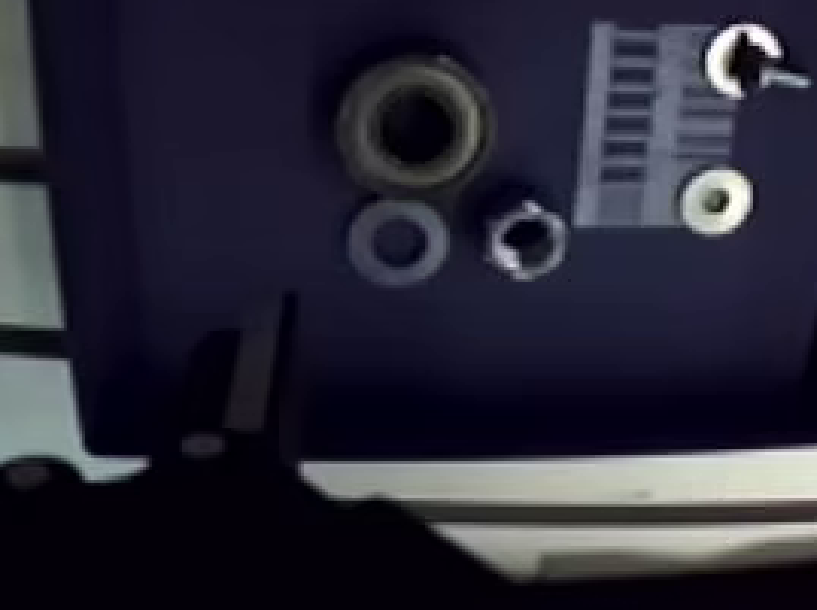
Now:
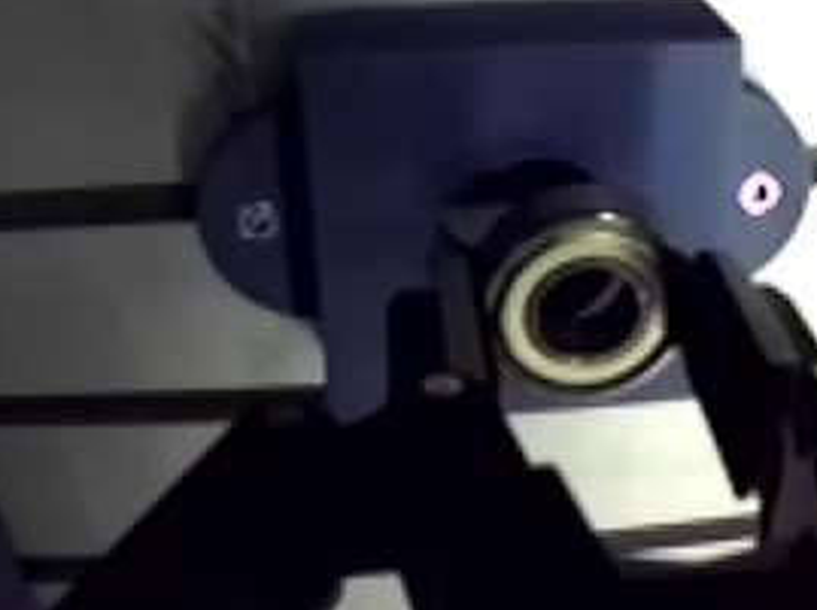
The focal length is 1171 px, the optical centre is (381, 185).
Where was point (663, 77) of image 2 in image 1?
out of view
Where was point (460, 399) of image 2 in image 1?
on the gripper
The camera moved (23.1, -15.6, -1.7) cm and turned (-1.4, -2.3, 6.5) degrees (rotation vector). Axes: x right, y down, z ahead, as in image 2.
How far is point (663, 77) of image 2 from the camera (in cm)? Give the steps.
In image 1: out of view, so can't triangulate
Estimated depth ≈ 19.2 cm
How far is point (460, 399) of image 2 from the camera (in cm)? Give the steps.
In image 1: it moves with the camera, so can't triangulate
Estimated depth ≈ 13.2 cm
